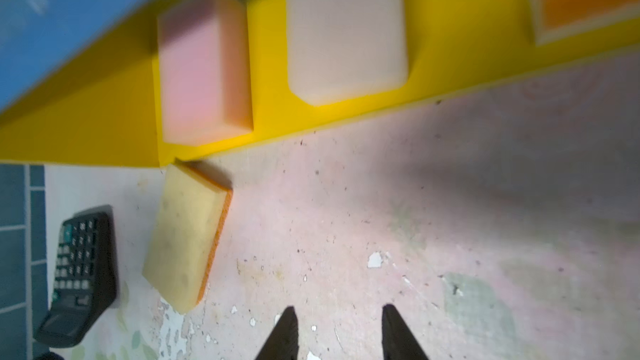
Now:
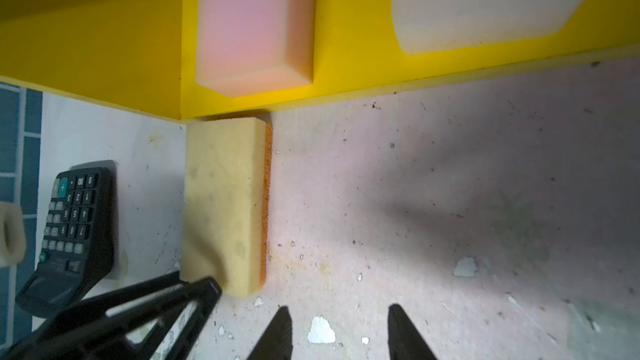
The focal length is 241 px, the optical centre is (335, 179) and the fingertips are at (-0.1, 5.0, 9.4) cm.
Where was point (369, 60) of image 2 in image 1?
[290, 111]
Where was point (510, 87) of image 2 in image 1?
[389, 123]
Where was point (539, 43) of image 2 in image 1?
[396, 93]
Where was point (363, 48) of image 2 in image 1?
[285, 102]
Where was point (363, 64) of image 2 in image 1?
[286, 114]
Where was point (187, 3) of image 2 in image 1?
[155, 72]
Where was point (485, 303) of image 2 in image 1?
[391, 286]
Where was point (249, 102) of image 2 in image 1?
[210, 148]
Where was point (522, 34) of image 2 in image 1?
[382, 89]
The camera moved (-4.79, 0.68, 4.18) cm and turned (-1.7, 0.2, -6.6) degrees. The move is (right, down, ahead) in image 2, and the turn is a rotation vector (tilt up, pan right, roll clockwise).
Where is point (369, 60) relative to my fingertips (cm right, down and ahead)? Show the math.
Match in image 1: (290, 111)
Lens distortion: small
Without the rotation = (290, 111) rotated by (1.7, -0.2, 6.6) degrees = (297, 98)
Disparity in x = 297 − 369 = -72 px
Pixels from centre = 297 − 335 = -38 px
Depth = (focal length × move right − pixels from centre × move ahead) ÷ disparity = (241 × (-4.79) − (-38) × 4.18) ÷ (-72) = (-1154.39 − (-158.84)) ÷ (-72) = -995.55 ÷ (-72) = 13.8 cm
Right of the camera ≈ 1.9 cm
Down from the camera ≈ -6.5 cm
From the fingertips = (right, down, depth) − fingertips = (1.9, -6.5, 13.8) − (-0.1, 5.0, 9.4) = (2.0, -11.5, 4.4) cm
Is that point where the fingertips would close? no
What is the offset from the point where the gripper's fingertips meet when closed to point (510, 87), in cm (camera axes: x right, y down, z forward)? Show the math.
Match in image 1: (389, 123)
Lens distortion: small
Without the rotation = (389, 123) rotated by (1.7, -0.2, 6.6) degrees = (395, 122)
Disparity in x = 395 − 510 = -115 px
Pixels from centre = 395 − 335 = 60 px
Depth = (focal length × move right − pixels from centre × move ahead) ÷ disparity = (241 × (-4.79) − 60 × 4.18) ÷ (-115) = (-1154.39 − 250.8) ÷ (-115) = -1405.19 ÷ (-115) = 12.2 cm
Right of the camera ≈ 8.9 cm
Down from the camera ≈ -4.4 cm
From the fingertips = (right, down, depth) − fingertips = (8.9, -4.4, 12.2) − (-0.1, 5.0, 9.4) = (9.0, -9.4, 2.8) cm
Is that point where the fingertips would close? no
